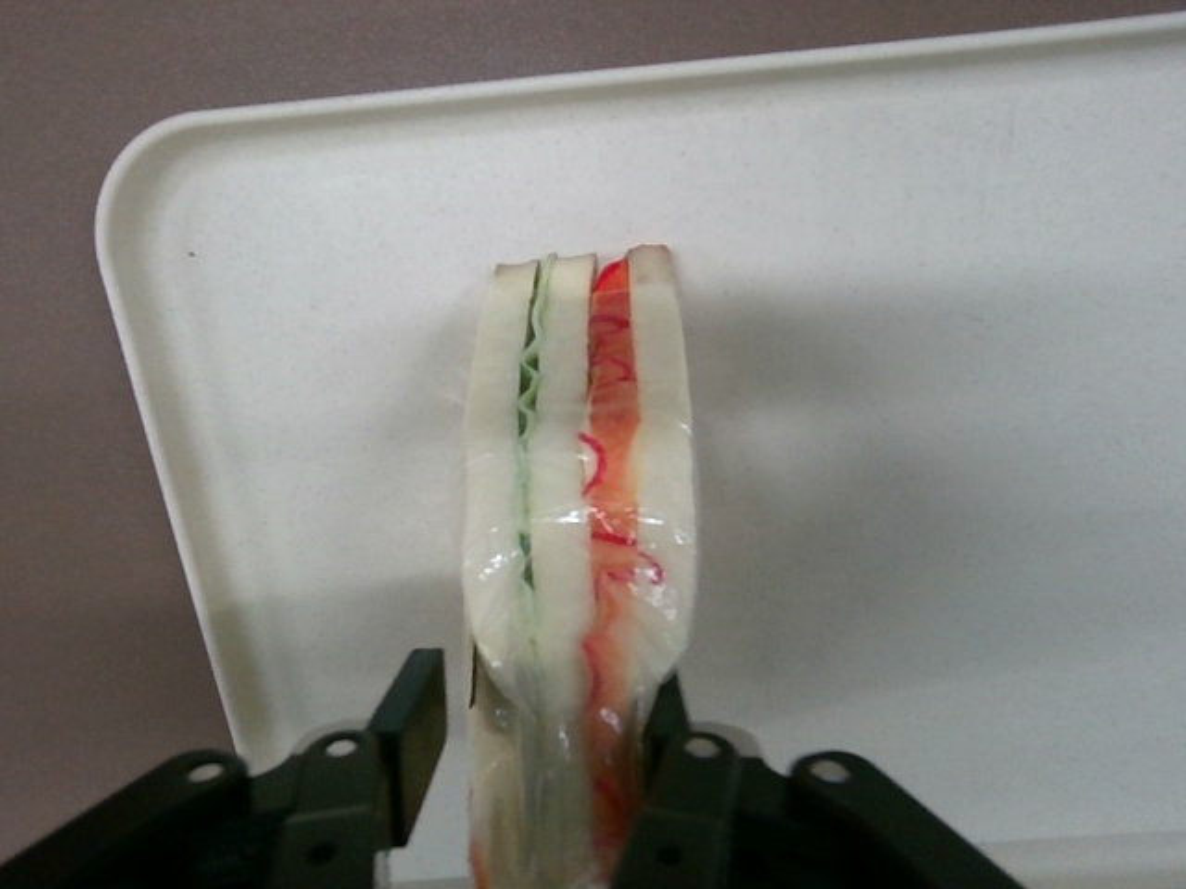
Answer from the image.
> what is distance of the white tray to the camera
approximately 19.3 cm
